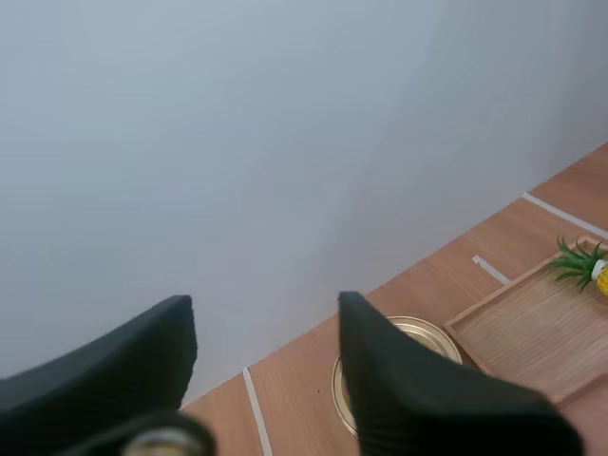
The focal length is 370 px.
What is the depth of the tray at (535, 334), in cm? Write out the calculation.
True size ~ 16.2 cm
Edge pixels: (507, 284), (577, 391)
Size in the image = sqrt((577 - 507)**2 + (391 - 284)**2) = 128 px
Depth = focal length * true size / size in the image = 370 * 16.2 / 128 = 46.8 cm
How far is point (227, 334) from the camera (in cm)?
60.2
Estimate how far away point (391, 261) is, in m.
0.66
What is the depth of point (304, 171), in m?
0.51
